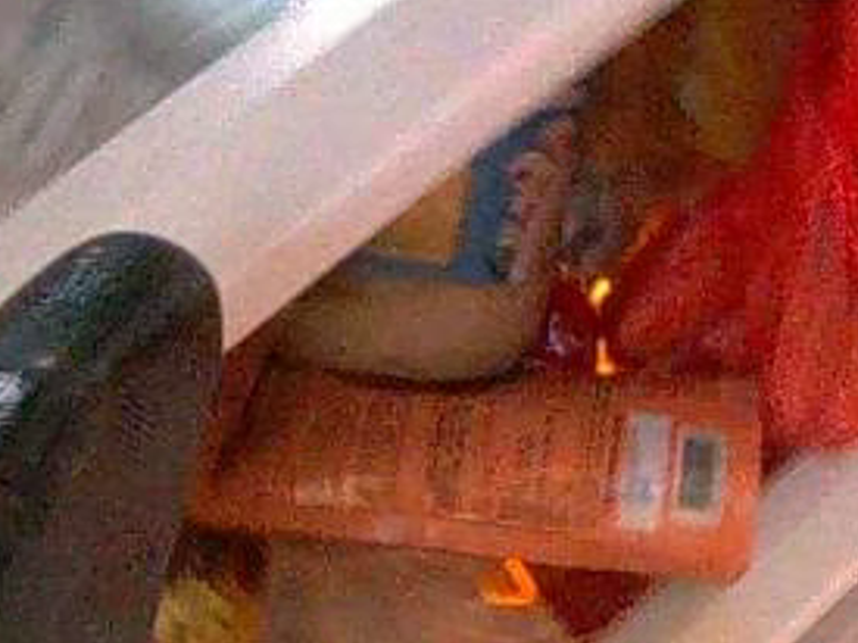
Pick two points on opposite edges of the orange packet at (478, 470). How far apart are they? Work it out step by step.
Actual size ≈ 3.9 cm
Edges: (473, 554), (484, 383)
Apparent size = √((484 − 473)² + (554 − 383)²) = 171 px
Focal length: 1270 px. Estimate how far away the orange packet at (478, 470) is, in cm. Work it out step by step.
Distance from the camera = focal length × actual size / apparent size = 1270 × 3.9 / 171 = 29.0 cm
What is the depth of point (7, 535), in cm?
6.4
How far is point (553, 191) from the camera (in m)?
0.281
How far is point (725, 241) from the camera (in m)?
0.291
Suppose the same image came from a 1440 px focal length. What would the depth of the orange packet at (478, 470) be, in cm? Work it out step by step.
Distance from the camera = focal length × actual size / apparent size = 1440 × 3.9 / 171 = 32.8 cm
